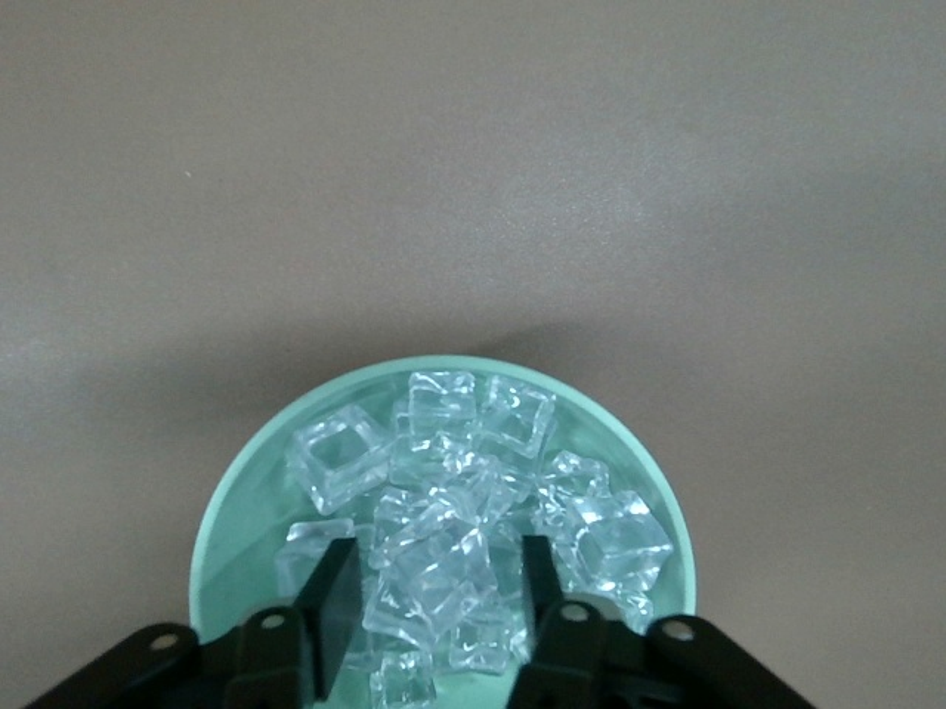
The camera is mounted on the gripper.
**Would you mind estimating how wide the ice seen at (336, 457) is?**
~29 millimeters

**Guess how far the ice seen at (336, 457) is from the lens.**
~166 millimeters

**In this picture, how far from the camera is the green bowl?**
~160 millimeters

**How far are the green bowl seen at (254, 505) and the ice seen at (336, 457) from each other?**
~26 millimeters

